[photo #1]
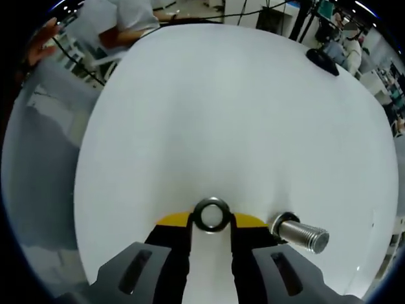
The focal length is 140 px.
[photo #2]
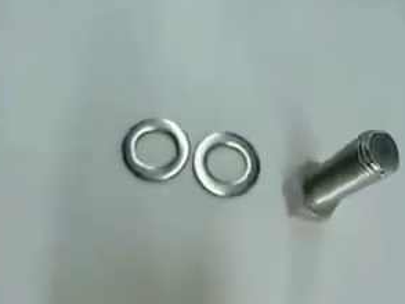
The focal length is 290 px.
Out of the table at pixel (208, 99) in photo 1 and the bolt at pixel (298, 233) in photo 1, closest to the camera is the bolt.
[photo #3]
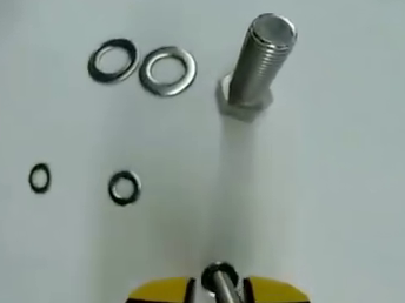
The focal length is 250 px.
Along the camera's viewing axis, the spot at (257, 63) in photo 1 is 0.175 m out.
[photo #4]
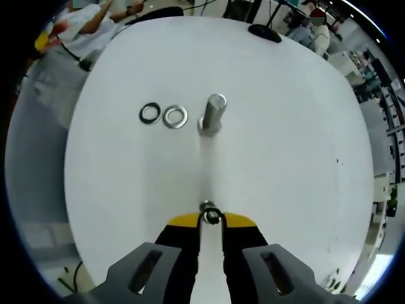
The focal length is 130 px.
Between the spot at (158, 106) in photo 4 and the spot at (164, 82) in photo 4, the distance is 0.048 m.
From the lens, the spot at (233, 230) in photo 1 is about 0.082 m away.
